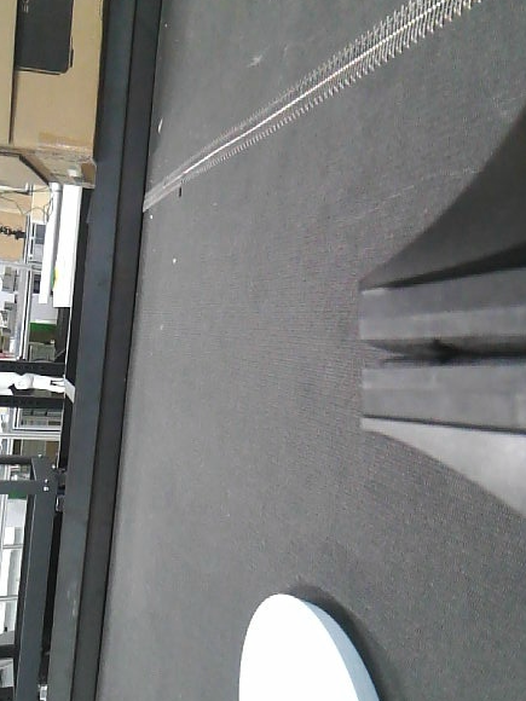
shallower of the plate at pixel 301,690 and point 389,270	point 389,270
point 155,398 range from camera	83.0 centimetres
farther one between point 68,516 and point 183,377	point 68,516
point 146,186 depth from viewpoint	95.0 centimetres
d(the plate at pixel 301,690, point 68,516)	65.3 centimetres
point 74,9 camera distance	87.9 centimetres
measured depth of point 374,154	39.5 centimetres
